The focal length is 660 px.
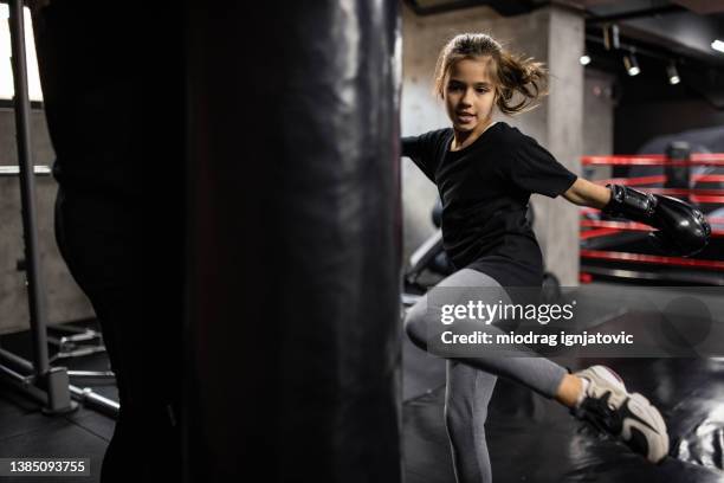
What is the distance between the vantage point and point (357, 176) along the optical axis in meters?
1.02

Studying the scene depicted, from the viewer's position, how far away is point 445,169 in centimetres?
160

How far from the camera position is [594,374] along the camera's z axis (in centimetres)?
136

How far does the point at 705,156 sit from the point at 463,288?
606 cm

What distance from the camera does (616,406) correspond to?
1.30m

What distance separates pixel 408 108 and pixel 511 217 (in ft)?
12.8

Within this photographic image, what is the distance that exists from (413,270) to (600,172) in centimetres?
869

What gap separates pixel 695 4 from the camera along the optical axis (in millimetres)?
4195

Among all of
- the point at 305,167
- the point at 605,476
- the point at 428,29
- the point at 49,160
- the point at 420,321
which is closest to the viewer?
the point at 305,167

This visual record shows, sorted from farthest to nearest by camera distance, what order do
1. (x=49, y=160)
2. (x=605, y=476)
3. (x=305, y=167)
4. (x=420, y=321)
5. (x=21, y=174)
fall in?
(x=49, y=160)
(x=21, y=174)
(x=605, y=476)
(x=420, y=321)
(x=305, y=167)

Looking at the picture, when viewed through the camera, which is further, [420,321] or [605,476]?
[605,476]

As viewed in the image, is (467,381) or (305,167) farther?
(467,381)

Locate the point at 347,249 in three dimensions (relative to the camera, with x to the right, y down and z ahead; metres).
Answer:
(-0.02, 0.01, 1.02)

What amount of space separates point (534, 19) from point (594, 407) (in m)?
3.66

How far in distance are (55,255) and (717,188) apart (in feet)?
25.0

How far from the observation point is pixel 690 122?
11.6 meters

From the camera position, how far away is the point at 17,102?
2.55m

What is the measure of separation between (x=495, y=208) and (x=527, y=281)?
0.19 metres

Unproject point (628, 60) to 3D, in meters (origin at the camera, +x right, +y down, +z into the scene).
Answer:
(2.75, -1.86, 6.77)

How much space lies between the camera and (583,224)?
5730 mm

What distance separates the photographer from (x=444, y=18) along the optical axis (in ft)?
16.1

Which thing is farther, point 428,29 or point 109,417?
point 428,29

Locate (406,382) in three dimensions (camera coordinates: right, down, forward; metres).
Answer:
(0.21, 0.68, 3.16)
